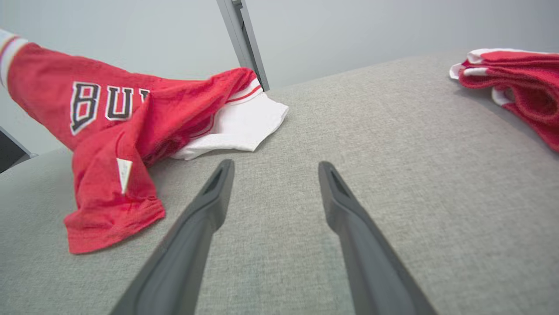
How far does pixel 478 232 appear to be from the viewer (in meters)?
0.121

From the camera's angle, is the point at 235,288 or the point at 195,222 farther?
the point at 235,288

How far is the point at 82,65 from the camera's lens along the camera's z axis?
23.3cm

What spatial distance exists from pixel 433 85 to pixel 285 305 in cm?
27.6

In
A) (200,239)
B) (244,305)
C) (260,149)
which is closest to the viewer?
(200,239)

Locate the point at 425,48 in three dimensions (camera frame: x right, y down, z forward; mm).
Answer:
(398, -291, 571)

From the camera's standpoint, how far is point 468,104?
0.206 meters

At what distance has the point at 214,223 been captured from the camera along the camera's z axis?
0.083 meters

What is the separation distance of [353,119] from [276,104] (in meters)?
0.091

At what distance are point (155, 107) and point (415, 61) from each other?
1.182ft

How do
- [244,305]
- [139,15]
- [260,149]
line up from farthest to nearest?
[139,15]
[260,149]
[244,305]

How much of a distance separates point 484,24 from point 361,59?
1.037 ft

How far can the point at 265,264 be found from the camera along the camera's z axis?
0.445 feet

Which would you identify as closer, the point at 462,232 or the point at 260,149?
the point at 462,232

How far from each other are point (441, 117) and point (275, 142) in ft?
0.531

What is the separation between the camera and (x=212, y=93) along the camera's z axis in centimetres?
23.4

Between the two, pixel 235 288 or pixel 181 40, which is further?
pixel 181 40

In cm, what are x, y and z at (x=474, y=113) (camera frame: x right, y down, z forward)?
(18.2, -4.0, 19.5)

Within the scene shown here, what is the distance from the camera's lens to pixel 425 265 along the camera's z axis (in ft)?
0.380

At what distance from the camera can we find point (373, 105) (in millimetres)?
242

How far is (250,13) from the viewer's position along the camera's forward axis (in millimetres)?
541

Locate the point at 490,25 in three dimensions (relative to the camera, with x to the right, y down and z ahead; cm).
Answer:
(54.8, -33.6, 52.3)

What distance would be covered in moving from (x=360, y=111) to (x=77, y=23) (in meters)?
0.776
